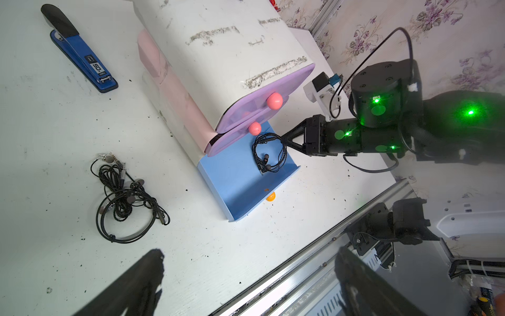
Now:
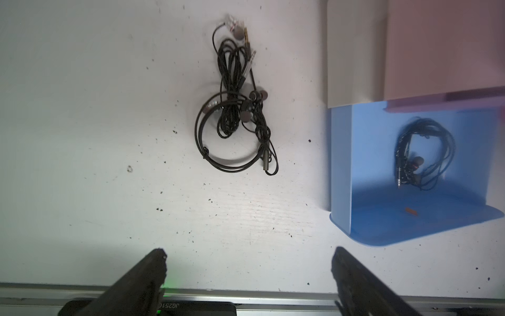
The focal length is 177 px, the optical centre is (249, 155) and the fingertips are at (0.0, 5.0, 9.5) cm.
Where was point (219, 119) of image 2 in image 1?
[114, 211]
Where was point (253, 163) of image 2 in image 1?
[153, 224]
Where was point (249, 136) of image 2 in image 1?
[142, 210]
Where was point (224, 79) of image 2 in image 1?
[108, 187]
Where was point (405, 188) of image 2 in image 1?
[266, 174]
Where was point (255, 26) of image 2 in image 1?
[120, 151]
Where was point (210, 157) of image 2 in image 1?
[117, 239]
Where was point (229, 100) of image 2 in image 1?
[117, 196]
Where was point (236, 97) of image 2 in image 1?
[121, 192]
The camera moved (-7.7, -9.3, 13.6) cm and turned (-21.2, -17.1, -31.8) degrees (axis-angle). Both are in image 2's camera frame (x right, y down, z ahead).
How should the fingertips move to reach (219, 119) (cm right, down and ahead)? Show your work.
Match in image 1: (114, 211)
Lens distortion: small, but non-square pixels can throw off triangulation
Estimated depth ≈ 19.0 cm
Right of the camera ≈ -3.2 cm
Down from the camera ≈ -3.7 cm
From the fingertips = (right, down, depth) − fingertips = (-3.2, -3.7, 19.0) − (0.0, 5.0, 9.5) = (-3.2, -8.7, 9.5) cm
Would the fingertips close on that exact spot? no
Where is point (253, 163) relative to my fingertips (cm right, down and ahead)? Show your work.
Match in image 1: (153, 224)
Lens distortion: small, but non-square pixels can throw off triangulation
Estimated depth ≈ 20.7 cm
Right of the camera = (x − centre x) × depth / focal length = (253 − 249) × 20.7 / 177 = 0.5 cm
Down from the camera = (y − centre y) × depth / focal length = (163 − 155) × 20.7 / 177 = 0.9 cm
From the fingertips = (right, down, depth) − fingertips = (0.5, 0.9, 20.7) − (0.0, 5.0, 9.5) = (0.5, -4.1, 11.2) cm
Would the fingertips close on that exact spot? no
